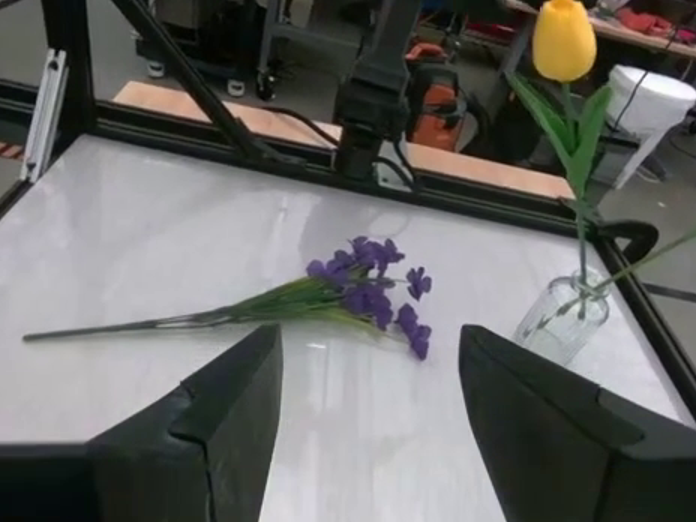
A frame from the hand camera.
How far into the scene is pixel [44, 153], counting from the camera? It's roughly 535 millimeters from the lens.
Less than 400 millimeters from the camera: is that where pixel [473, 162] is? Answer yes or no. no
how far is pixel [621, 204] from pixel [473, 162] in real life The distance is about 2491 millimeters.
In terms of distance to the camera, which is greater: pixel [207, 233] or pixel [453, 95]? Pixel [453, 95].
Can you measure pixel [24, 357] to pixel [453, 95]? Just about 2022 millimeters.
